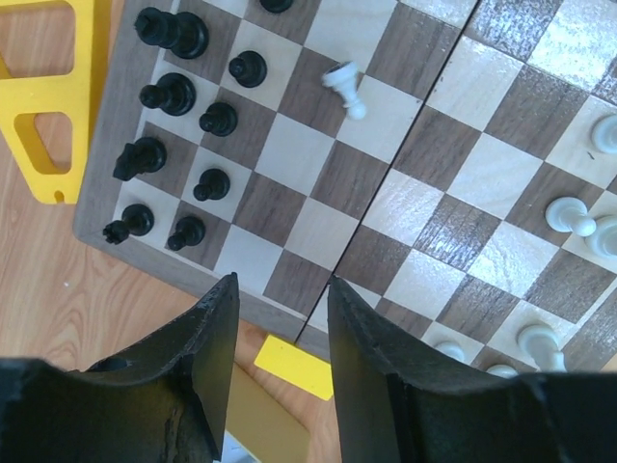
(1) Who's closer to the camera, point [308, 421] or point [557, 25]?
Solution: point [557, 25]
(2) I need to know: is point [23, 56] over 9 centimetres from the camera? (yes/no)
Solution: yes
(3) Which one is less deep in the scene, point [561, 192] or point [18, 270]?
Solution: point [561, 192]
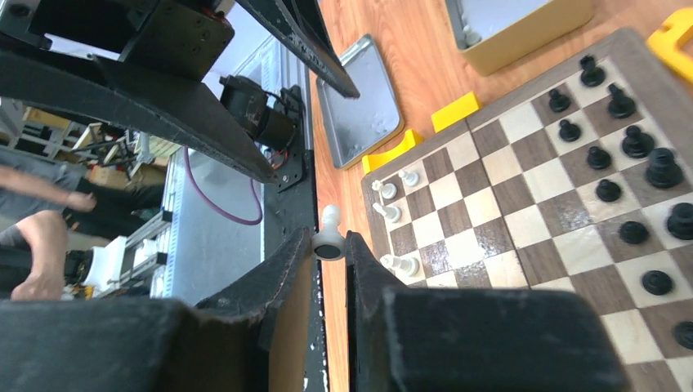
(4) Who's closer to the camera, point [479, 284] or point [339, 277]?
Solution: point [479, 284]
(5) I need to know: is point [138, 171] over 100 centimetres from the camera? (yes/no)
Solution: yes
(6) Which one is less deep in the scene, point [565, 224] or point [355, 55]?
Solution: point [565, 224]
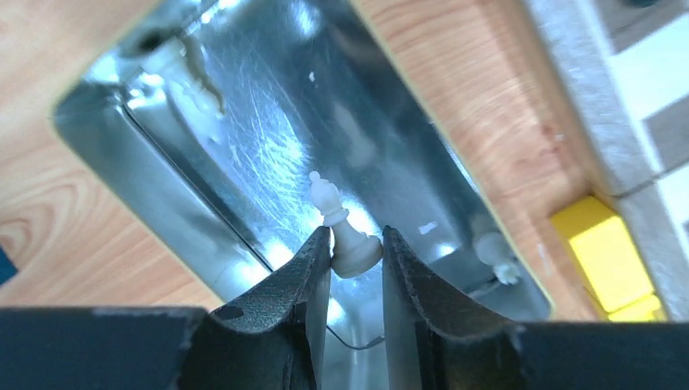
(7) I need to know: is point [278, 82] over 30 centimetres from the camera? (yes/no)
Solution: no
(8) Which one is less deep in the scene, point [11, 286] or point [152, 161]?
Solution: point [152, 161]
